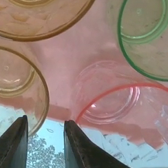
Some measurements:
* **viewer distance to the spot at x=100, y=72 (cm):** 25.7
* **farther item, the spot at x=104, y=135 vs the spot at x=153, y=11:** spot at x=104, y=135
* **estimated depth of the spot at x=142, y=27 (cm):** 24.4
* **the spot at x=133, y=76 range from camera (cm):** 26.3
* **the spot at x=100, y=72 → the spot at x=133, y=76 length (cm):** 3.1
* **viewer distance to the spot at x=119, y=58 (cm):** 25.5
